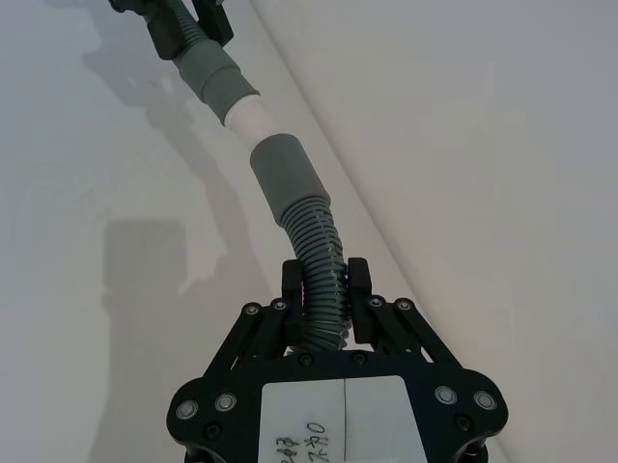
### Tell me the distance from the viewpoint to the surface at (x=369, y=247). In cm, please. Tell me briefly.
From the lens, the surface at (x=369, y=247) is about 38.8 centimeters away.

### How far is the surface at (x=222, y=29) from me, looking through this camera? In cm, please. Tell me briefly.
The camera is separated from the surface at (x=222, y=29) by 21.5 centimeters.

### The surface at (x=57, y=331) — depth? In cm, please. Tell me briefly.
The surface at (x=57, y=331) is at a depth of 20.6 centimeters.

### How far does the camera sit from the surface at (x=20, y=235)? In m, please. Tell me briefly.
The surface at (x=20, y=235) lies at roughly 0.217 meters from the camera.

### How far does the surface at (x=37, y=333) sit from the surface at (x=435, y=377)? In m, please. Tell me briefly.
Going straight from the surface at (x=435, y=377) to the surface at (x=37, y=333) covers 0.204 meters.

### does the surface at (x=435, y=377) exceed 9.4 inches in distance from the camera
No.

